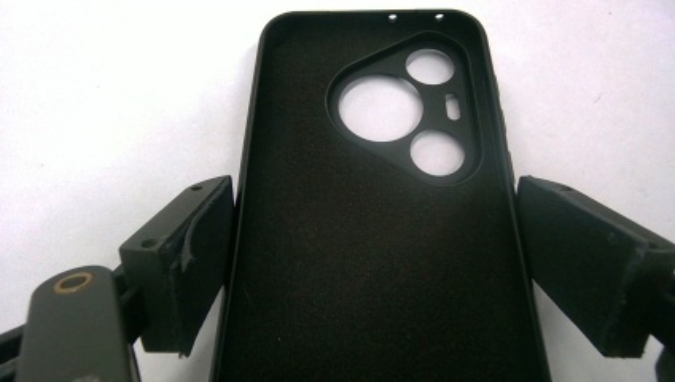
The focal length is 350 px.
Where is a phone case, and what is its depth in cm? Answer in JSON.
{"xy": [381, 287], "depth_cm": 8.3}
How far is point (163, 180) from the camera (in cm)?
11.1
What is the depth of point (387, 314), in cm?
8.1
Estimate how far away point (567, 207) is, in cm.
7.1
